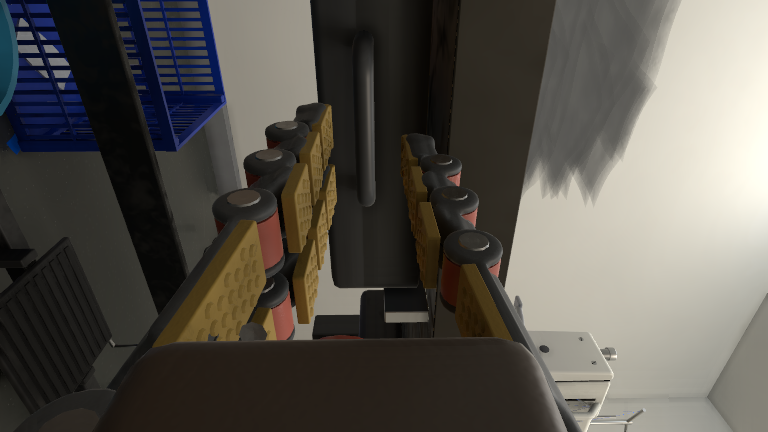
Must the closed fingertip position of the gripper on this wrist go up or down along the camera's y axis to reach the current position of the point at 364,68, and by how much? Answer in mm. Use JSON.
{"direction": "up", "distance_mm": 51}

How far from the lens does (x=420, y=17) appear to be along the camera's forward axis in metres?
0.213

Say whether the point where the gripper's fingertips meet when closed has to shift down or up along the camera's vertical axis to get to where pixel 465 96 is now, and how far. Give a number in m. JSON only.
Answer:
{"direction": "up", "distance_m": 0.038}

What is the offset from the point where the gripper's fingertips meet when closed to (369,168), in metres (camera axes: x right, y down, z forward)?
(-0.001, -0.008, 0.052)

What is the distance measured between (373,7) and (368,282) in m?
0.170

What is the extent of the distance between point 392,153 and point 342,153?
0.094ft

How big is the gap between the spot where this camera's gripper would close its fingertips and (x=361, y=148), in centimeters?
5.0

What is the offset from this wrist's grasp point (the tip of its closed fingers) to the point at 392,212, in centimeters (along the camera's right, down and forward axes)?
(1.2, 1.4, 10.1)

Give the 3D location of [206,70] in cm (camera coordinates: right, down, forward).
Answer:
(-66.2, -54.3, 162.1)

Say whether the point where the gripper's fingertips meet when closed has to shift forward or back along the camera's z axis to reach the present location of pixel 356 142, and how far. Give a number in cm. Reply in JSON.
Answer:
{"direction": "forward", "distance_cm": 4.7}

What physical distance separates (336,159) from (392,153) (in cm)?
3.2

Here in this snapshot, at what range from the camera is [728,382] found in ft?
8.222

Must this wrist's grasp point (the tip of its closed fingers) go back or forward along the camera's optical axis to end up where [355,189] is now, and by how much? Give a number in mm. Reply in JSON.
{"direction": "forward", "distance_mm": 92}

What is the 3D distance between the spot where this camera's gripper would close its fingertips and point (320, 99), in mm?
85

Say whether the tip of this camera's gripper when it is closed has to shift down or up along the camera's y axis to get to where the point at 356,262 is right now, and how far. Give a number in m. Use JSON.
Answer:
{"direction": "down", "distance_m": 0.047}

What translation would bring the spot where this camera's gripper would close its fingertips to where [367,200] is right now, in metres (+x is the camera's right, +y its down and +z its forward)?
(-0.002, 0.008, 0.063)

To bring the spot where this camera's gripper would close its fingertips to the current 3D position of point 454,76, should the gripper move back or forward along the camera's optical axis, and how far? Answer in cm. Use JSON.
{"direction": "forward", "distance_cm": 2.3}

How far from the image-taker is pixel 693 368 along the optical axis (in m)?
2.538

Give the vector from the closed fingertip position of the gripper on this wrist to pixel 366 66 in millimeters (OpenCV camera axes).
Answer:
(-1, -52, 28)

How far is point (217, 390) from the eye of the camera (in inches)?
1.16
